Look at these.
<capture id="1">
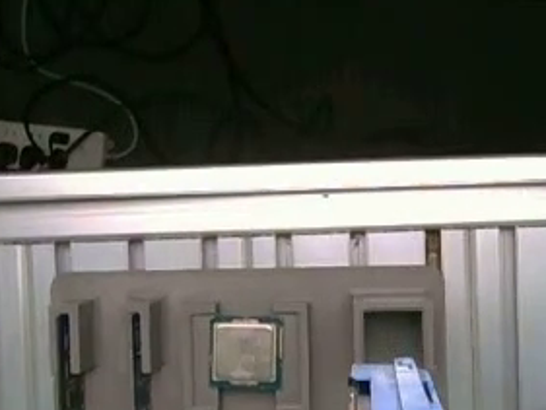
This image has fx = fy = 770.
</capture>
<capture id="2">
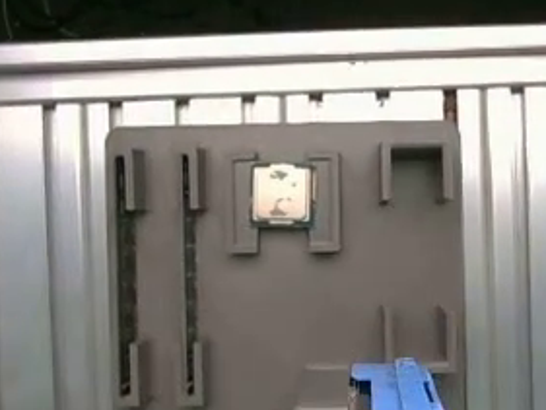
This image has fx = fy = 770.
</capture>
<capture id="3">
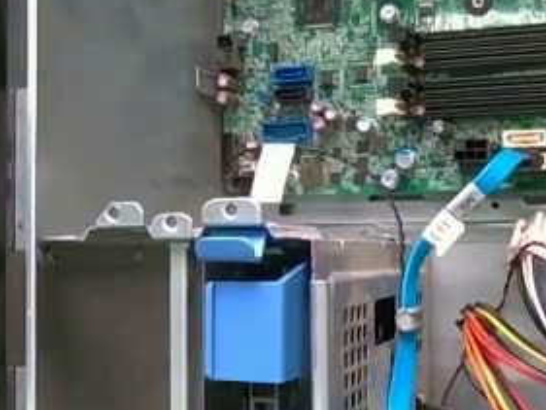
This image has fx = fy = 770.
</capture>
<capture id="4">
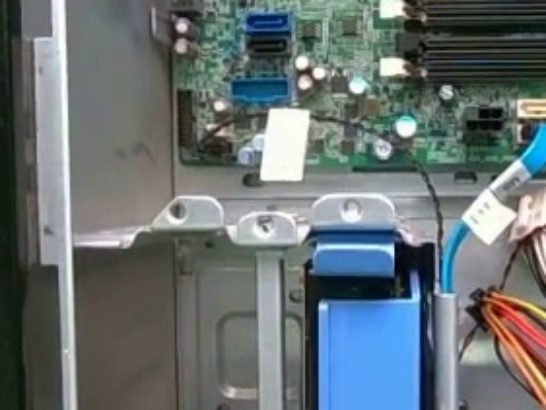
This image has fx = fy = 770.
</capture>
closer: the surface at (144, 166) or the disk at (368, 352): the disk at (368, 352)
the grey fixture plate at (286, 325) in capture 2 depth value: 0.5 m
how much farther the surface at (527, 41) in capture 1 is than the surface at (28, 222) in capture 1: 0.8 m
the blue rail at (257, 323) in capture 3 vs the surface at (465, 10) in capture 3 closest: the blue rail at (257, 323) in capture 3
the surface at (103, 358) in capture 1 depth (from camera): 0.4 m
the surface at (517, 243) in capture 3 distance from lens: 0.3 m
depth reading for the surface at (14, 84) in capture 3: 0.2 m
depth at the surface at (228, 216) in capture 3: 0.2 m
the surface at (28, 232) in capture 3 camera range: 0.2 m
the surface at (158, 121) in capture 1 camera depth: 1.3 m
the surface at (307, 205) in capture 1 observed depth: 0.4 m
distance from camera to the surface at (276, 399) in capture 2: 0.5 m
